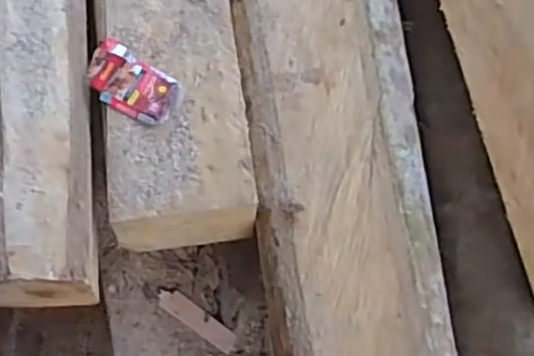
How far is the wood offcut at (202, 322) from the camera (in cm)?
118.5
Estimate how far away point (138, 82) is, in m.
0.933
